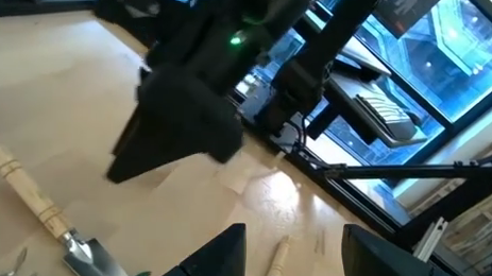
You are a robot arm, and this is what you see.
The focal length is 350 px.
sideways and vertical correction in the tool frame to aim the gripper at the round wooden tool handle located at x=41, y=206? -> The gripper should go 19.2 cm to the left and 6.3 cm down.
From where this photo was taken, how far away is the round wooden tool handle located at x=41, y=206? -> 28.2 cm or so.
